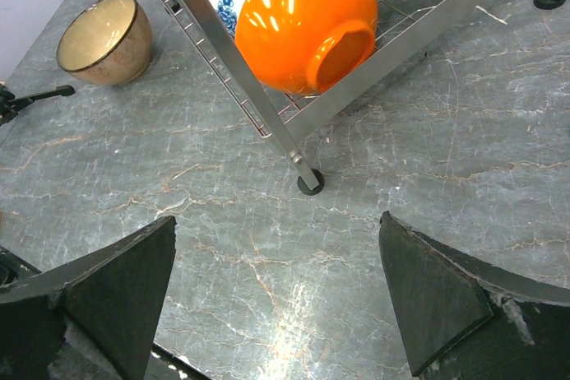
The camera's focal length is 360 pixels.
Q1. Identify the one closer to the camera: the brown cream-lined ceramic bowl seen at x=94, y=65 or the orange bowl seen at x=307, y=24.
A1. orange bowl

Q2. For my lab report, what is the width of the brown cream-lined ceramic bowl seen at x=94, y=65, in inches?
A2. 4.8

Q3. How far is the orange bowl seen at x=307, y=24 from the brown cream-lined ceramic bowl seen at x=94, y=65, in inches?
A3. 12.1

